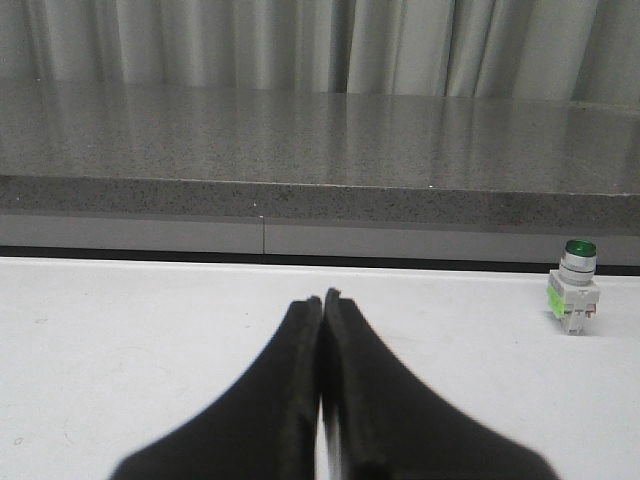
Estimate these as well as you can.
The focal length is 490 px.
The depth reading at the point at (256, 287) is 500 mm.
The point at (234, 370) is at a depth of 385 mm.
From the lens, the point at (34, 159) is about 548 mm away.
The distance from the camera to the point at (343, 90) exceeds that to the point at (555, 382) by 709 mm.
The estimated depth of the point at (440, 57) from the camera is 1038 mm.
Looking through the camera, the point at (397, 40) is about 1044 mm away.
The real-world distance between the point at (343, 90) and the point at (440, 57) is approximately 216 mm.
